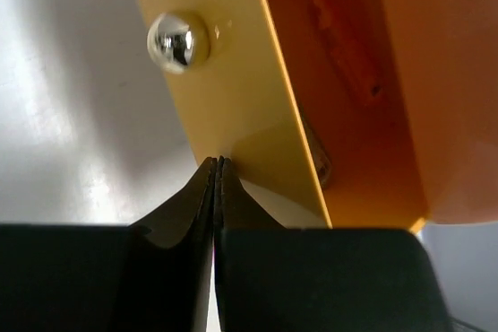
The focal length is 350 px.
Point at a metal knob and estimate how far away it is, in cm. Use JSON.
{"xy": [176, 39], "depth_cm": 12.0}
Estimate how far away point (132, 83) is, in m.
0.255
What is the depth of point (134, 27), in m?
0.256
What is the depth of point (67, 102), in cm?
23.2
